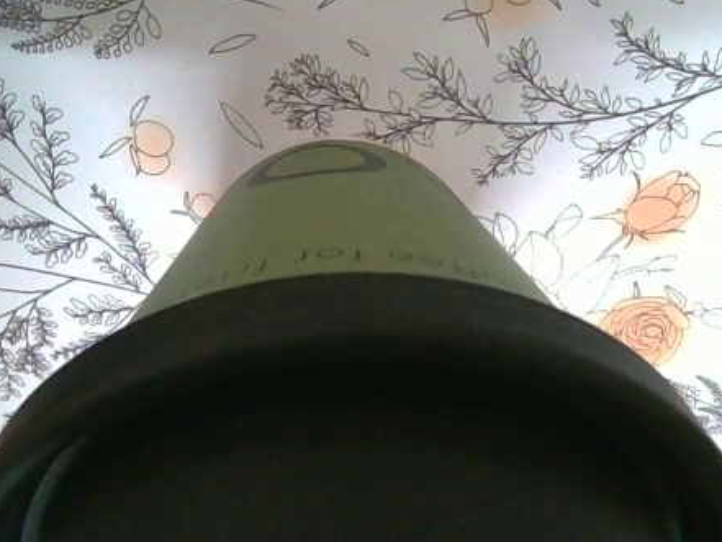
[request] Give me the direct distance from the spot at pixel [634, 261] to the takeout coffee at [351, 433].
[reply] 143mm
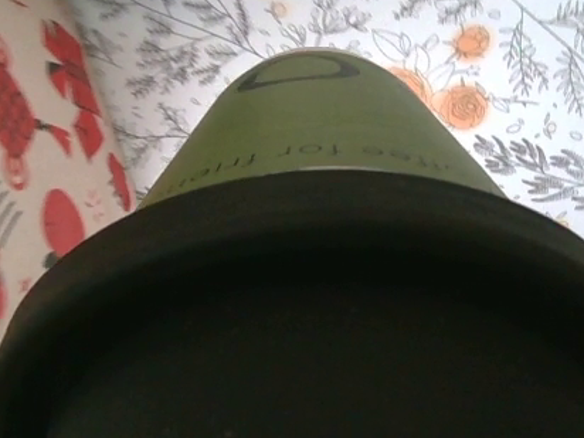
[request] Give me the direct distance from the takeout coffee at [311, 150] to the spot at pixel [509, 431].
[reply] 40mm
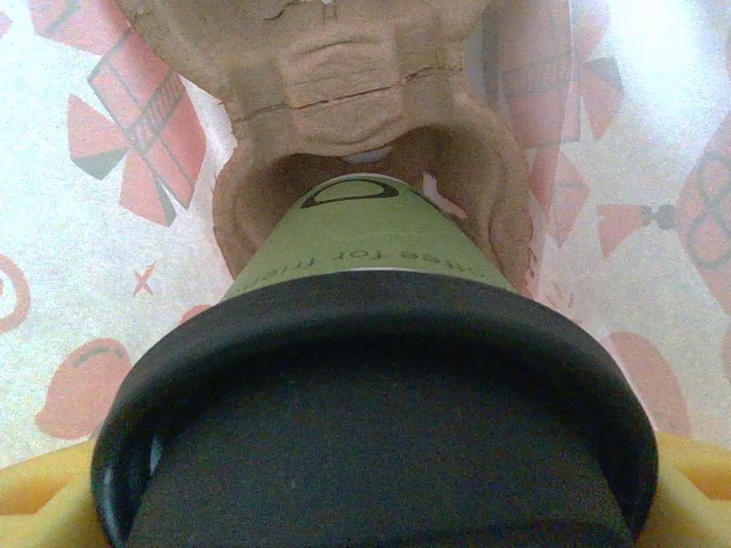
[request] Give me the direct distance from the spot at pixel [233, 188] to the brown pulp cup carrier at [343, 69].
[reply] 49mm
